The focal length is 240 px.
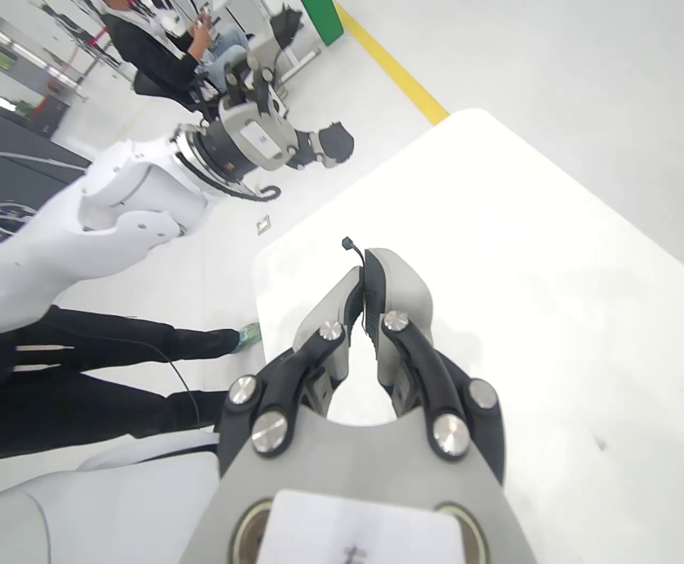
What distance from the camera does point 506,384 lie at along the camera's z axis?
0.966 feet

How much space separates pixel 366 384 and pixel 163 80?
2267mm

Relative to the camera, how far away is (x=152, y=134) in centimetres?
301.0

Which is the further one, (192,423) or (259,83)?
(192,423)

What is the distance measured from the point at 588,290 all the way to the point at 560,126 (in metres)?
1.139

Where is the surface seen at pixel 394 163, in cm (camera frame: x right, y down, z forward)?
(6.5, -20.4, 48.5)

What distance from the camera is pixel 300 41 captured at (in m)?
2.334

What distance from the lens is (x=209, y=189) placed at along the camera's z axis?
0.255 m

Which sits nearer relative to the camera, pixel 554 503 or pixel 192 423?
pixel 554 503

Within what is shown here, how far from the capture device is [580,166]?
0.954 metres

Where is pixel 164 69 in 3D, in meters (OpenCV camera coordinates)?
(-1.270, -1.249, 1.528)

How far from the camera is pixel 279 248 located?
54.5 cm

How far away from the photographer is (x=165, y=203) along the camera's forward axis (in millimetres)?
254

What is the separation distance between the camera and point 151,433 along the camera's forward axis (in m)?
0.861

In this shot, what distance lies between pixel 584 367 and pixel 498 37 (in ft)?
6.019

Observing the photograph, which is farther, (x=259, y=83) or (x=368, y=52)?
(x=368, y=52)

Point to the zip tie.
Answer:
(346, 244)

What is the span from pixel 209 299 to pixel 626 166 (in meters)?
2.284
